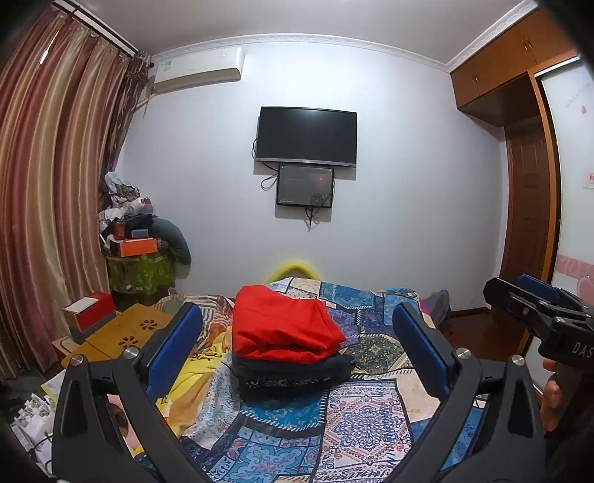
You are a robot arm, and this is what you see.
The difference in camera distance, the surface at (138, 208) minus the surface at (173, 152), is -24 cm.
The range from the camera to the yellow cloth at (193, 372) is 45 cm.
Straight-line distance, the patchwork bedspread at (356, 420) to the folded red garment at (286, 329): 25 cm.
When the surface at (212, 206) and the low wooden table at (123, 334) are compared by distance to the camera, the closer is the low wooden table at (123, 334).
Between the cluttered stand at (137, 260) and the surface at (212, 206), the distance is 68 cm.
